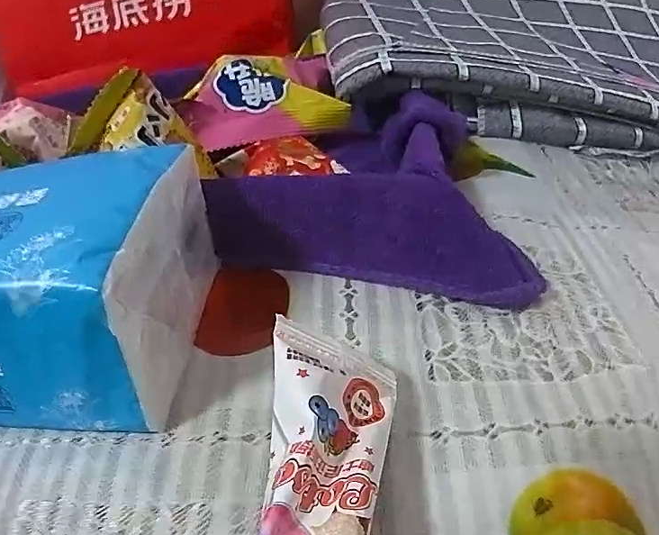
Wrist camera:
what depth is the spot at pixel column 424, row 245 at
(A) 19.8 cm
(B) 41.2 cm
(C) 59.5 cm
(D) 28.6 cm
(A) 19.8 cm

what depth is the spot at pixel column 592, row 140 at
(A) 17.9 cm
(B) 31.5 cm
(B) 31.5 cm

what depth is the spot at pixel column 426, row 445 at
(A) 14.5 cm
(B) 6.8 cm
(A) 14.5 cm

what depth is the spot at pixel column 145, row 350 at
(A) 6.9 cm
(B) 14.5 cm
(B) 14.5 cm

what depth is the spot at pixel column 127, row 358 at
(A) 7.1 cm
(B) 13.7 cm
(B) 13.7 cm

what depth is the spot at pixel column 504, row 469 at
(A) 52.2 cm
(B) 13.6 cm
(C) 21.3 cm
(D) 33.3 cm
(B) 13.6 cm

